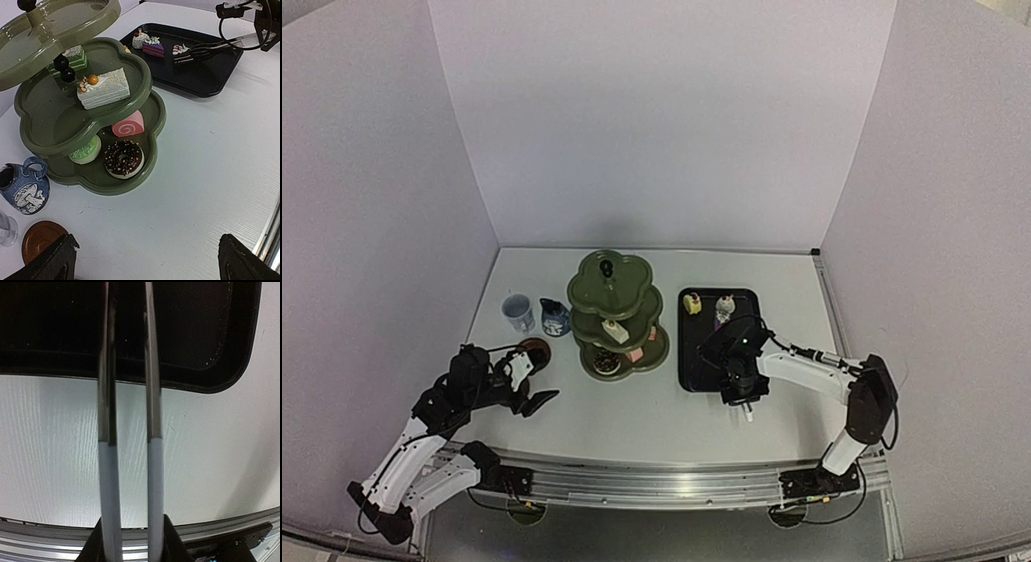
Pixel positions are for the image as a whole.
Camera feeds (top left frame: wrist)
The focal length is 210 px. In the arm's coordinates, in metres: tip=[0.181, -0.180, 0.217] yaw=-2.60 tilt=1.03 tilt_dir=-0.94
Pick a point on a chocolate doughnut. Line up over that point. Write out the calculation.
Chocolate doughnut: pixel (123, 159)
Going straight down, the gripper lands at: (168, 255)
Error right in the picture ≈ -0.069 m
Error up in the picture ≈ 0.153 m
Picture right, in the arm's axes = (cos(yaw), sin(yaw)) = (cos(-2.60), sin(-2.60)) = (-0.857, -0.516)
Picture up, in the arm's axes = (-sin(yaw), cos(yaw)) = (0.516, -0.857)
Move = error right * picture right + error up * picture up = -0.069 * (-0.857, -0.516) + 0.153 * (0.516, -0.857) = (0.138, -0.096) m
New position = tip + move = (0.181, -0.180) + (0.138, -0.096) = (0.319, -0.276) m
Distance to move = sqrt(0.138^2 + (-0.096)^2) = 0.168 m
Lined up to begin with (within 0.02 m)? 0.168 >= 0.02, so no
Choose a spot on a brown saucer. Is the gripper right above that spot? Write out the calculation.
Brown saucer: pixel (43, 238)
Going straight down, the gripper lands at: (168, 255)
Error right in the picture ≈ -0.219 m
Error up in the picture ≈ 0.014 m
Picture right, in the arm's axes = (cos(yaw), sin(yaw)) = (cos(-2.60), sin(-2.60)) = (-0.857, -0.516)
Picture up, in the arm's axes = (-sin(yaw), cos(yaw)) = (0.516, -0.857)
Move = error right * picture right + error up * picture up = -0.219 * (-0.857, -0.516) + 0.014 * (0.516, -0.857) = (0.195, 0.101) m
New position = tip + move = (0.181, -0.180) + (0.195, 0.101) = (0.376, -0.079) m
Distance to move = sqrt(0.195^2 + 0.101^2) = 0.220 m
Lined up (within 0.02 m)? 0.220 >= 0.02, so no
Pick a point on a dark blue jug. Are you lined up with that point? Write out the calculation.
Dark blue jug: pixel (18, 183)
Going straight down, the gripper lands at: (168, 255)
Error right in the picture ≈ -0.244 m
Error up in the picture ≈ 0.093 m
Picture right, in the arm's axes = (cos(yaw), sin(yaw)) = (cos(-2.60), sin(-2.60)) = (-0.857, -0.516)
Picture up, in the arm's axes = (-sin(yaw), cos(yaw)) = (0.516, -0.857)
Move = error right * picture right + error up * picture up = -0.244 * (-0.857, -0.516) + 0.093 * (0.516, -0.857) = (0.257, 0.046) m
New position = tip + move = (0.181, -0.180) + (0.257, 0.046) = (0.438, -0.134) m
Distance to move = sqrt(0.257^2 + 0.046^2) = 0.261 m
Lined up (within 0.02 m)? 0.261 >= 0.02, so no
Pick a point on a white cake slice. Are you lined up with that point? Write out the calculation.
White cake slice: pixel (103, 88)
Going straight down, the gripper lands at: (168, 255)
Error right in the picture ≈ -0.066 m
Error up in the picture ≈ 0.185 m
Picture right, in the arm's axes = (cos(yaw), sin(yaw)) = (cos(-2.60), sin(-2.60)) = (-0.857, -0.516)
Picture up, in the arm's axes = (-sin(yaw), cos(yaw)) = (0.516, -0.857)
Move = error right * picture right + error up * picture up = -0.066 * (-0.857, -0.516) + 0.185 * (0.516, -0.857) = (0.152, -0.124) m
New position = tip + move = (0.181, -0.180) + (0.152, -0.124) = (0.333, -0.304) m
Distance to move = sqrt(0.152^2 + (-0.124)^2) = 0.196 m
Lined up (within 0.02 m)? 0.196 >= 0.02, so no
